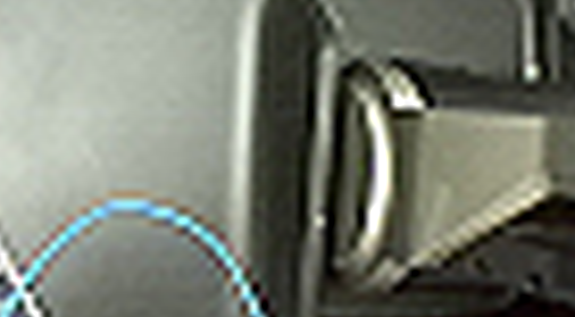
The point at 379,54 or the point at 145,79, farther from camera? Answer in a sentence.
That's the point at 379,54.

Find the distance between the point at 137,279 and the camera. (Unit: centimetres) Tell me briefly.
Somewhere near 40.4 cm.

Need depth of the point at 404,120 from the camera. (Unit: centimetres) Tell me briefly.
About 35.3 cm.

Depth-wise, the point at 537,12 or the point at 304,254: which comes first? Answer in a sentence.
It looks like the point at 304,254 is nearer.

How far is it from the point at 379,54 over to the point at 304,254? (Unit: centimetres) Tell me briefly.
Approximately 16.3 cm.

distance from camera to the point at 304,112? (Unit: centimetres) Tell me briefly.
Looks like 42.8 cm.

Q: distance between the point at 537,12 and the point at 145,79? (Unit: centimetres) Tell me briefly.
Looks like 29.6 cm.

